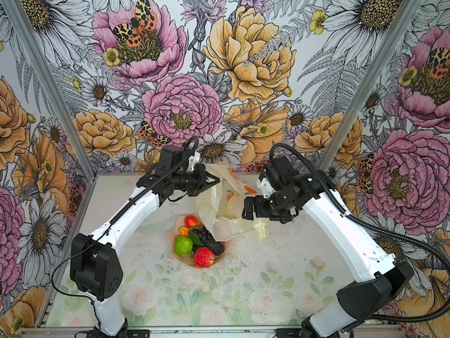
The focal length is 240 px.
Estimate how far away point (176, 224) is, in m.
0.978
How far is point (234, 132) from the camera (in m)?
1.105
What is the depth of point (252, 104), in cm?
100.5
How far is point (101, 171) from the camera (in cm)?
128.3
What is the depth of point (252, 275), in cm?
90.2
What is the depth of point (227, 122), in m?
1.067
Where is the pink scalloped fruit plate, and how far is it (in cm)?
(174, 232), 96.7 cm
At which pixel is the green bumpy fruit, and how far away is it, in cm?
(184, 245), 87.9 cm
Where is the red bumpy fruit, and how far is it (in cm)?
(203, 257), 83.5 cm
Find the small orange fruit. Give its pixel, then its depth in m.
(184, 231), 0.947 m
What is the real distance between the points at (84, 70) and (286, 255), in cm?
106.0
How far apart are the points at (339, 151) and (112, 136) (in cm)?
107.3
